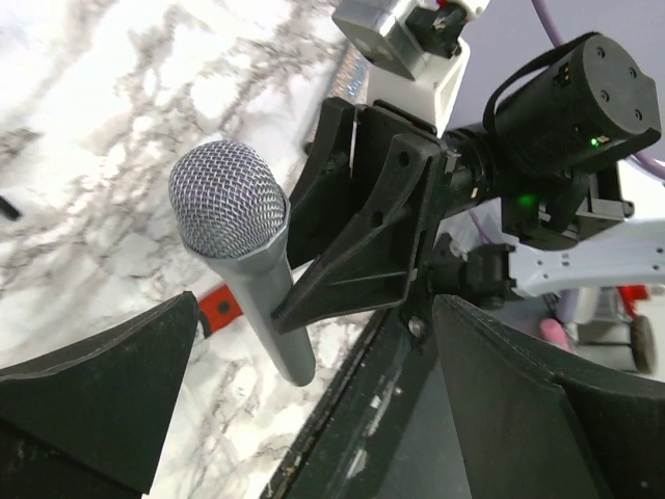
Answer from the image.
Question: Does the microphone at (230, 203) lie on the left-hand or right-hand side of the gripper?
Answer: Left!

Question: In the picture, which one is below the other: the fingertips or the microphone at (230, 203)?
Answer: In the picture, the fingertips are below the microphone at (230, 203).

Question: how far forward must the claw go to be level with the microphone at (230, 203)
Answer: Still 3.4 centimetres.

